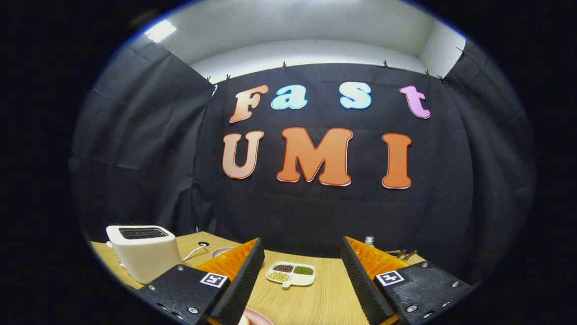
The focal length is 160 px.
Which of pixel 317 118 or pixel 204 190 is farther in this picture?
pixel 204 190

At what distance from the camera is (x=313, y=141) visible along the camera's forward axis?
0.81m

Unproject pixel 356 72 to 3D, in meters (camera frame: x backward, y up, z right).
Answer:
(-0.853, 0.707, 0.433)

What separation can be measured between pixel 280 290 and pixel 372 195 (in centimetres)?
58.1

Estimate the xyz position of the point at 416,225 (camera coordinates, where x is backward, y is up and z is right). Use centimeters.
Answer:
(-52.5, -33.2, 60.1)

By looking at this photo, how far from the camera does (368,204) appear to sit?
2.098 ft

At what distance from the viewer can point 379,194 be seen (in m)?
0.63

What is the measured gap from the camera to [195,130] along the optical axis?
1.12 metres

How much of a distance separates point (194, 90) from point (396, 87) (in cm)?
155.4

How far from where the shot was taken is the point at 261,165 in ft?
2.88

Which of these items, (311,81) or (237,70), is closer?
(311,81)

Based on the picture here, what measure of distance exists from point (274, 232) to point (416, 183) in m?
0.77

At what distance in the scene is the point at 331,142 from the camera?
77.0cm

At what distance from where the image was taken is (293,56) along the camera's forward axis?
1.13m

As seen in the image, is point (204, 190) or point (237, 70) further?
point (237, 70)

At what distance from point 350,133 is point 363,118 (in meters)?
0.14

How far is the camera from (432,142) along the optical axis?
1.951 ft
